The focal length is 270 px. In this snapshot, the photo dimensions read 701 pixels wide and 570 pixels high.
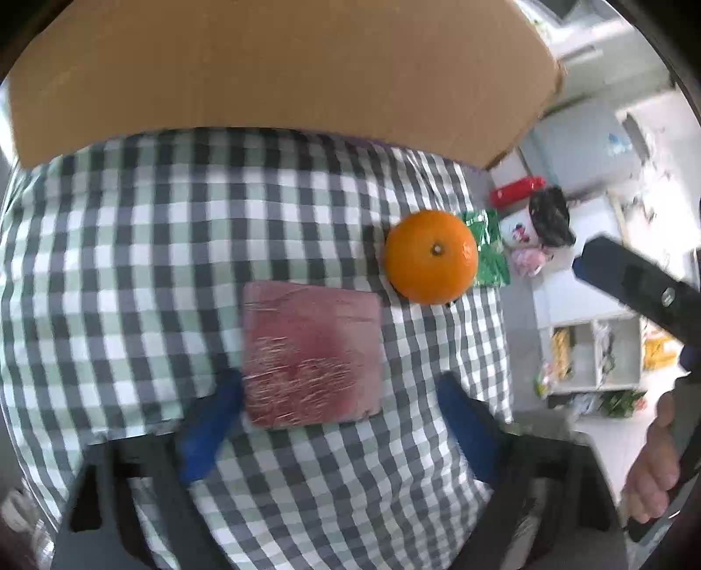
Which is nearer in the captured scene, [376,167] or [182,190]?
[182,190]

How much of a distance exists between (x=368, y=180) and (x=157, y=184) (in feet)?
0.516

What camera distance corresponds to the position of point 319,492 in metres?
0.140

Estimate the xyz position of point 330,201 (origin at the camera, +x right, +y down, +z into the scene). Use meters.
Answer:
(-0.008, -0.068, 0.181)

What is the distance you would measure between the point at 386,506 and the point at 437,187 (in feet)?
0.970

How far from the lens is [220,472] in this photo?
0.115 meters

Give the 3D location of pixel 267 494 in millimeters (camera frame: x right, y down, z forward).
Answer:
(-44, 117, 125)

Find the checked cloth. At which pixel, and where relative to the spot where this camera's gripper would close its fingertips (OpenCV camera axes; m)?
(132,263), offset (-0.112, -0.053, -0.019)

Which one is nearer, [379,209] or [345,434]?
[345,434]

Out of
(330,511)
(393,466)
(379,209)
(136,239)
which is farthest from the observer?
(379,209)

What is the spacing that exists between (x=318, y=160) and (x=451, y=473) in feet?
0.971

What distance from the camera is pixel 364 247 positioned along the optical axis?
7.43 inches

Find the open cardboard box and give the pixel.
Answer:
(272, 75)

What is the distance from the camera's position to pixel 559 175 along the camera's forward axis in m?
1.144

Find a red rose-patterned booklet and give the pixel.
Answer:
(311, 355)

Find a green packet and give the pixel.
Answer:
(491, 257)

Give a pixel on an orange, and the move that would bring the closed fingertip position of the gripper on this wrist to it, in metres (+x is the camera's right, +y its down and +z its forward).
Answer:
[432, 257], offset (0.055, -0.060, 0.026)

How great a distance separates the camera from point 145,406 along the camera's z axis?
0.103m

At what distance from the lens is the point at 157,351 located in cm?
11.3

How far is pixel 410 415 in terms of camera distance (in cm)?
18.6

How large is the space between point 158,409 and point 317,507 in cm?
11.6

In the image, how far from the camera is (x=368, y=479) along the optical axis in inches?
6.27
